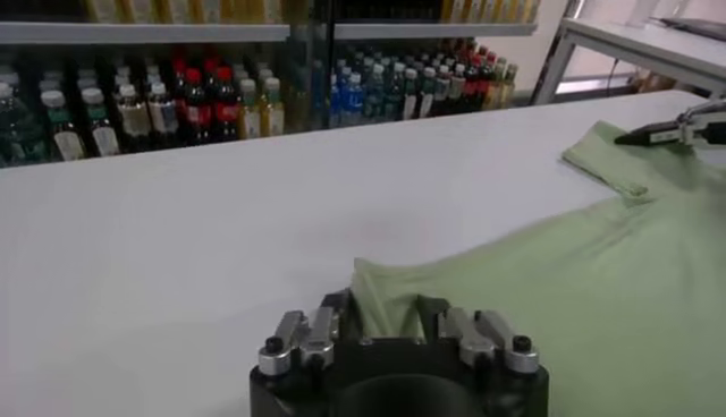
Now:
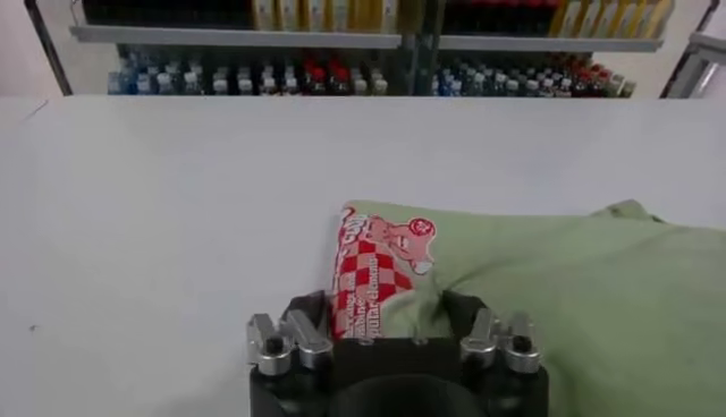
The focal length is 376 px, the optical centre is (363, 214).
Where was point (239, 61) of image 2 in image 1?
[78, 61]
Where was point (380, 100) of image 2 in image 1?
[303, 139]
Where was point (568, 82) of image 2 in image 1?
[461, 67]
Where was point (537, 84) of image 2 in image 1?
[434, 71]
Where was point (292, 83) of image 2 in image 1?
[159, 89]
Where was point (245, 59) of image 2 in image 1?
[87, 57]
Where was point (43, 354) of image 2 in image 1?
out of view
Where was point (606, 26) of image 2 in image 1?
[490, 10]
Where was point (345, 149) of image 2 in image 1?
[278, 242]
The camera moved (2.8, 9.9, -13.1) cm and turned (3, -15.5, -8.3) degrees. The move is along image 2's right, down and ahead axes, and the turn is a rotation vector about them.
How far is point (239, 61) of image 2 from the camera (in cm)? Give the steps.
In image 1: (78, 61)
Lens distortion: small
With the camera's turn undone = (78, 61) rotated by (-3, 15.5, 8.3) degrees = (236, 76)
Parallax in y = 76 - 61 = 15 px
Pixels from centre = 76 - 214 = -138 px
Depth = (focal length × move down - pixels from centre × move ahead) / parallax = (376 × 9.9 - (-138) × (-13.1)) / 15 = (3722.4 - 1807.8) / 15 = 1914.6 / 15 = 127.6 cm
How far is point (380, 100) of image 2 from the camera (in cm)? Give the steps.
In image 1: (303, 139)
Lens distortion: small
With the camera's turn undone = (303, 139) rotated by (-3, 15.5, 8.3) degrees = (415, 159)
Parallax in y = 159 - 100 = 59 px
Pixels from centre = 159 - 214 = -55 px
Depth = (focal length × move down - pixels from centre × move ahead) / parallax = (376 × 9.9 - (-55) × (-13.1)) / 59 = (3722.4 - 720.5) / 59 = 3001.9 / 59 = 50.9 cm
